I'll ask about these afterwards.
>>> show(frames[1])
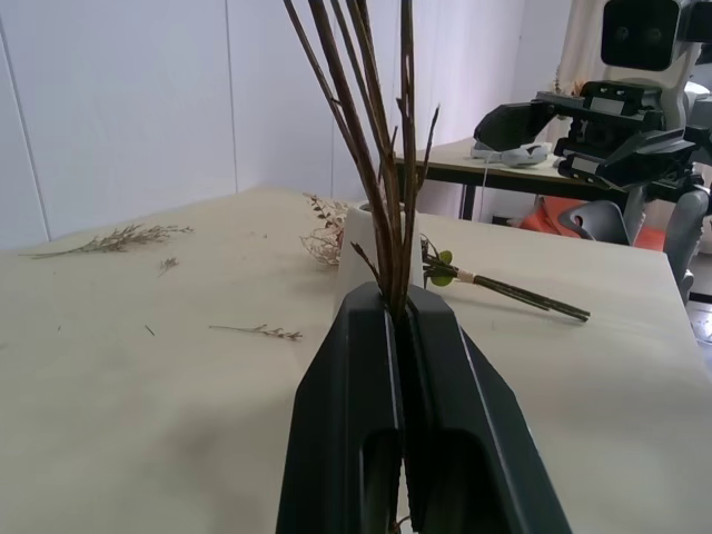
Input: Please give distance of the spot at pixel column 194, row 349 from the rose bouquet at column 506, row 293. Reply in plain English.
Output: 31.8 centimeters
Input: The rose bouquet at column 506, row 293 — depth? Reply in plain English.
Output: Close to 47.1 centimeters.
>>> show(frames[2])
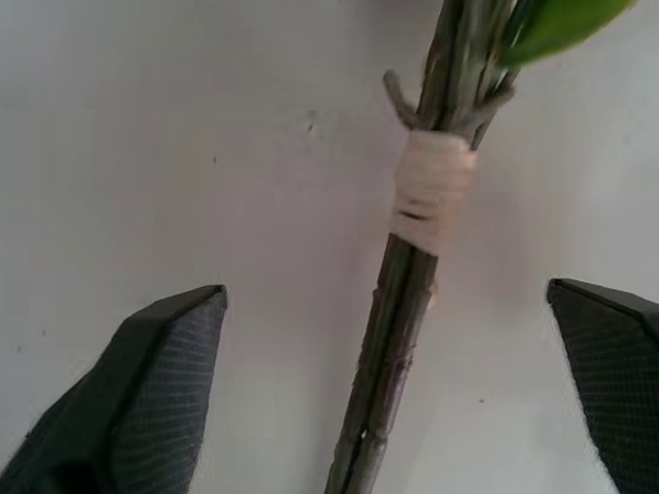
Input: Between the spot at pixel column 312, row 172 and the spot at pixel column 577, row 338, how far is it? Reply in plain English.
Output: 7.1 centimeters or so.
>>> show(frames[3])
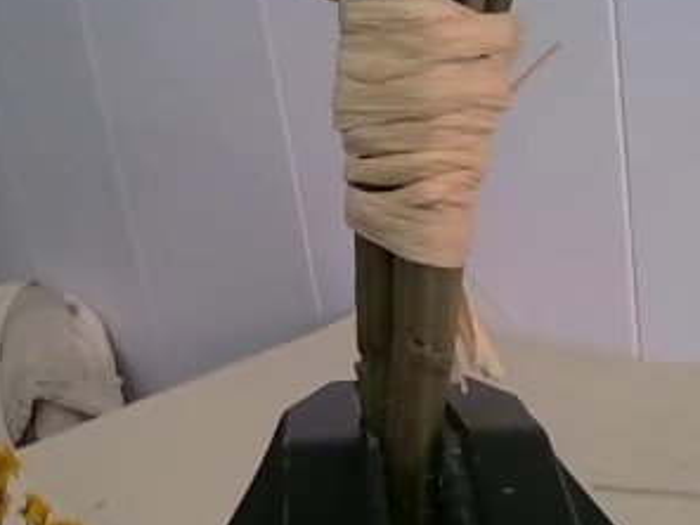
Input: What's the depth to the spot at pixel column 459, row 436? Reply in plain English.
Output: Maybe 7.8 centimeters.
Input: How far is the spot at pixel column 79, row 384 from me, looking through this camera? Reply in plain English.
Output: The depth is 118.5 centimeters.
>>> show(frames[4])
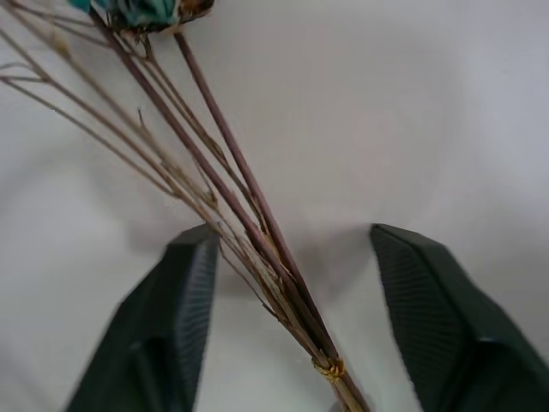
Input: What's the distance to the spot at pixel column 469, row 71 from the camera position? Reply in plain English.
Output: It's about 9.2 centimeters away.
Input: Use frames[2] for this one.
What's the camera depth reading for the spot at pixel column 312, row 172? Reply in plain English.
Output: Depth: 12.7 centimeters.
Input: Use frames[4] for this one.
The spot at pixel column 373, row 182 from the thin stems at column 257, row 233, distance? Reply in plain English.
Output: Close to 3.8 centimeters.
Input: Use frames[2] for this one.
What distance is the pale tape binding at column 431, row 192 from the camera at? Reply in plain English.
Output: Depth: 10.0 centimeters.
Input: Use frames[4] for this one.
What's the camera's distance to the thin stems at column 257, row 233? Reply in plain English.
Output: Looks like 9.6 centimeters.
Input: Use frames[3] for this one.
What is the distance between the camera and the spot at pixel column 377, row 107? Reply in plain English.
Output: Depth: 7.5 centimeters.
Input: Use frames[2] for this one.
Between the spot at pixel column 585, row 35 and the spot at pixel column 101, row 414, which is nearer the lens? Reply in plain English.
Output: The spot at pixel column 101, row 414 sits closer.
